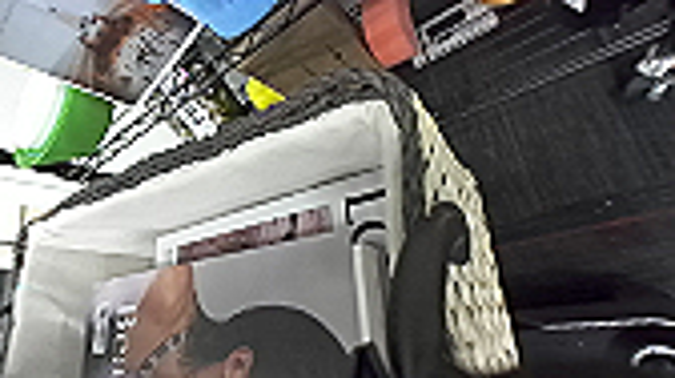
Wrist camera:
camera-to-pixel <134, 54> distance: 0.43 meters
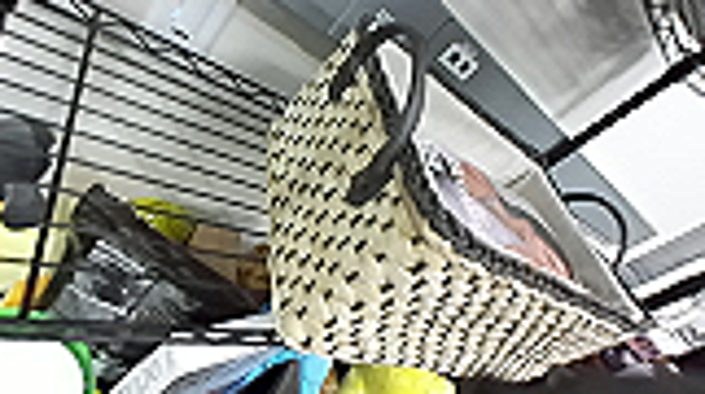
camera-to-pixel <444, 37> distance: 0.56 meters
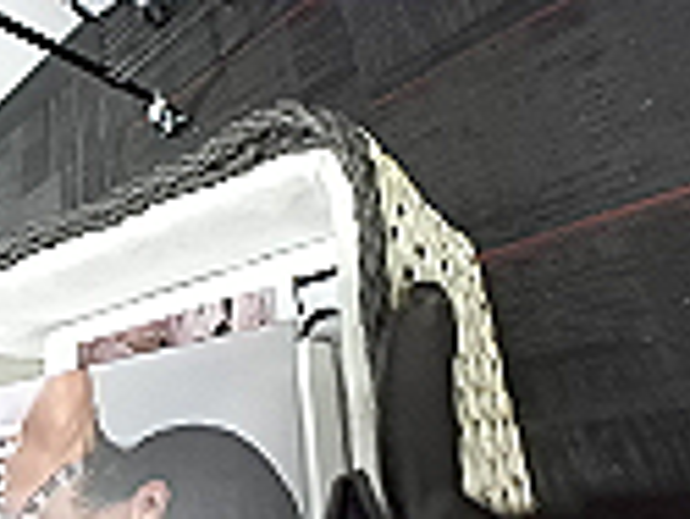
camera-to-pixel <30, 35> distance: 0.81 meters
